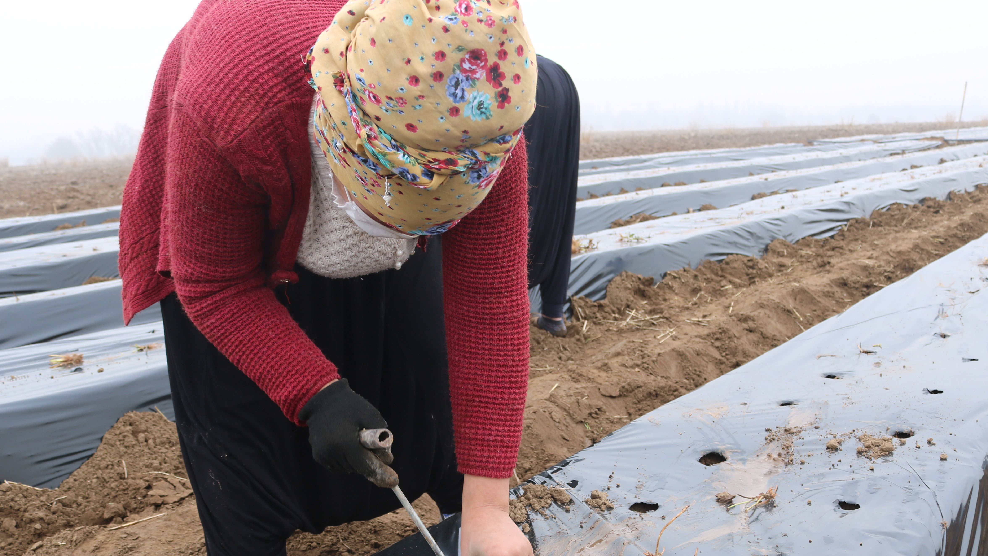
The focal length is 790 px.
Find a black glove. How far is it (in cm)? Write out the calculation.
Position in the image: (344, 434)
Edge pixels: (316, 392), (384, 486)
Size in the image = sqrt((384 - 316)^2 + (486 - 392)^2) = 116 px
Physical size ≈ 16.3 cm
Depth = focal length * physical size / size in the image = 790 * 16.3 / 116 = 111.0 cm
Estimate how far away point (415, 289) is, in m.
1.43
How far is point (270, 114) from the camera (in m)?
0.97
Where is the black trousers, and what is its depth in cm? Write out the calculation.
Position in the image: (277, 450)
Edge pixels: (204, 536), (440, 252)
Size in the image = sqrt((440 - 204)^2 + (536 - 252)^2) = 369 px
Physical size ≈ 66.0 cm
Depth = focal length * physical size / size in the image = 790 * 66.0 / 369 = 141.3 cm
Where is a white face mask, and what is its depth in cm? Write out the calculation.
Position in the image: (359, 213)
Edge pixels: (322, 163), (399, 239)
Size in the image = sqrt((399 - 322)^2 + (239 - 163)^2) = 108 px
Physical size ≈ 14.5 cm
Depth = focal length * physical size / size in the image = 790 * 14.5 / 108 = 106.1 cm
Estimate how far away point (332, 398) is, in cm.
112.8
